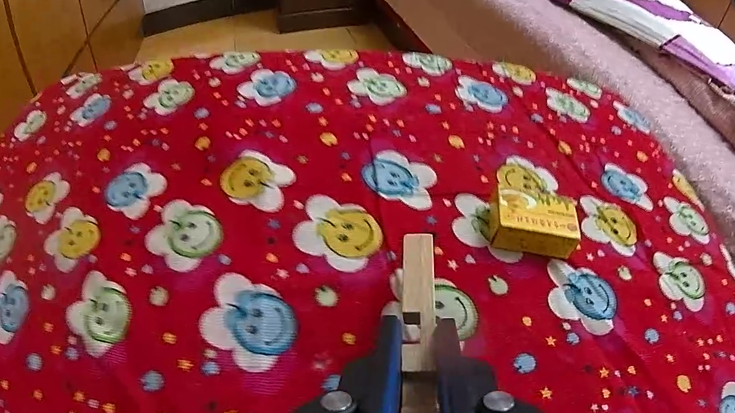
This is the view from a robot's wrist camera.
What does the yellow box at (535,217) measure across? Reply in plain English.
1.1in or so.
Which one is deeper in the image, the bed at (552,7) or the yellow box at (535,217)? Reply in plain English.
The bed is the more distant one.
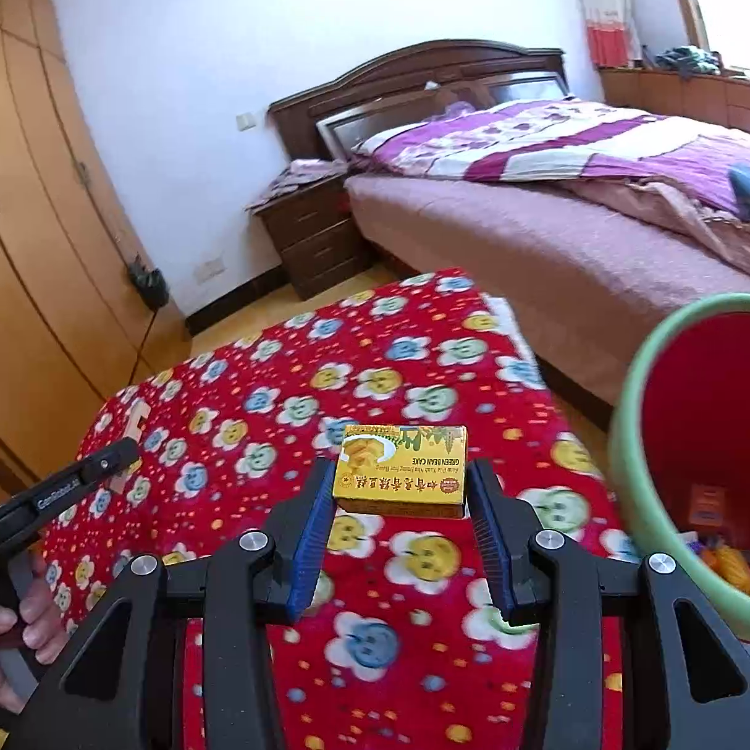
What does the yellow green bean cake box at (402,469) measure across? Reply in plain English.
1.5in or so.
Which one is deeper in the image, the yellow green bean cake box at (402,469) or the green-rimmed red bin at (631,429)? Reply in plain English.
The green-rimmed red bin is the more distant one.
